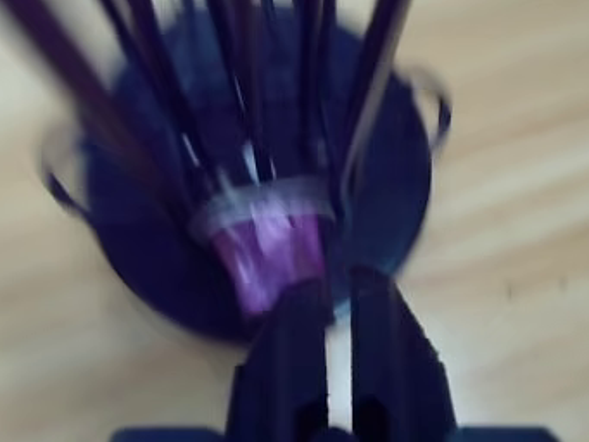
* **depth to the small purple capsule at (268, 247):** 13 centimetres.
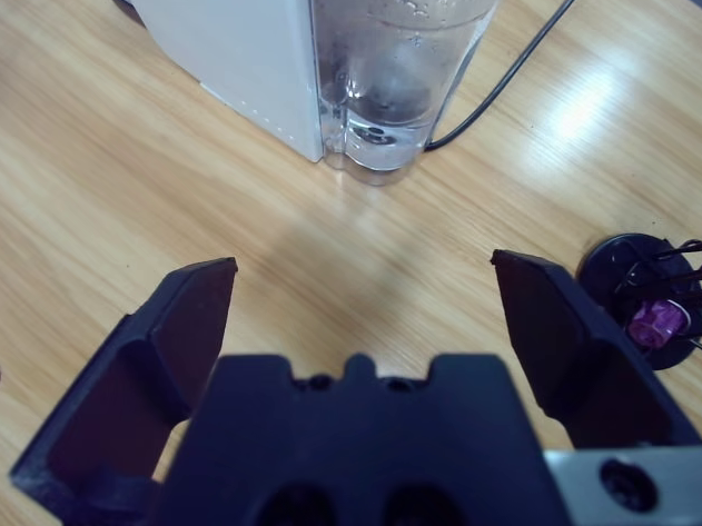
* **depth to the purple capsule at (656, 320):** 22 centimetres.
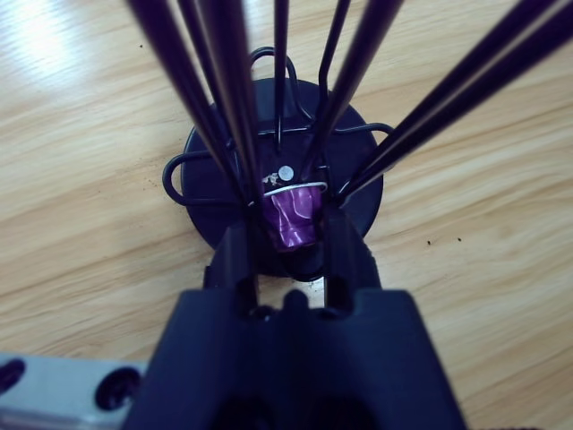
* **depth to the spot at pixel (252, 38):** 16 centimetres.
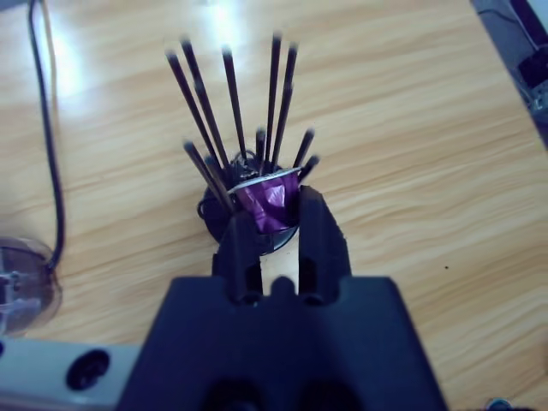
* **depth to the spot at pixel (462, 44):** 35 centimetres.
